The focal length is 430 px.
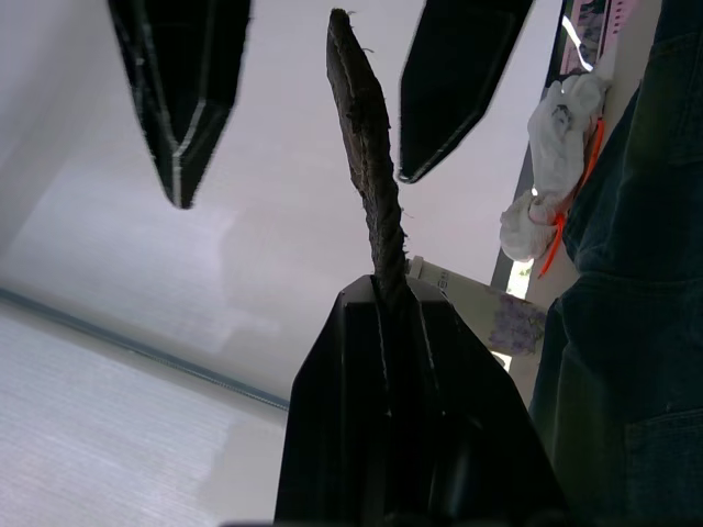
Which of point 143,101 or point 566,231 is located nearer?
point 143,101

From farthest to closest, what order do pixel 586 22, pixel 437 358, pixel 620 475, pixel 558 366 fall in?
pixel 586 22 > pixel 558 366 > pixel 620 475 > pixel 437 358

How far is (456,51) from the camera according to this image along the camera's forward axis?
3.85 inches

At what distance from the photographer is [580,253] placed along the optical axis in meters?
0.411

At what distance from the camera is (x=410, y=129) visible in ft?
0.359

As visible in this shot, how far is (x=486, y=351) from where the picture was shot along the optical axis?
0.067 metres

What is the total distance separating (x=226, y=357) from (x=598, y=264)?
0.644 metres

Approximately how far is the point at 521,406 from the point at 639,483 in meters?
0.265

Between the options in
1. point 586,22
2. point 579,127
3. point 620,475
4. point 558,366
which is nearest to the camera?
point 620,475

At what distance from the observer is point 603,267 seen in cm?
35.2

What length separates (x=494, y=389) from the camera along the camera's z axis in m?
0.062

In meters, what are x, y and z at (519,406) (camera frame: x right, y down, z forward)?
(0.024, 0.021, 0.061)

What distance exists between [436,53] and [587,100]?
0.565m

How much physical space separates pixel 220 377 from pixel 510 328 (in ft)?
1.760

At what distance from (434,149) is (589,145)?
54.2 centimetres

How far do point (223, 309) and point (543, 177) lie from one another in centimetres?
59.5

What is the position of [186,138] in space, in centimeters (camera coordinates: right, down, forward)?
(-3.1, -2.3, 8.0)

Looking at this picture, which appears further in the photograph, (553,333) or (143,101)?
(553,333)

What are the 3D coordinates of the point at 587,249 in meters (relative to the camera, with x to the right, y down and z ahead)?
(0.218, -0.011, 0.394)

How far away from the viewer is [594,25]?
74.8cm

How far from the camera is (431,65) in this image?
0.334ft

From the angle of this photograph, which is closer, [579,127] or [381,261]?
[381,261]

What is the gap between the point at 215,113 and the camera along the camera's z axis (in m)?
0.079
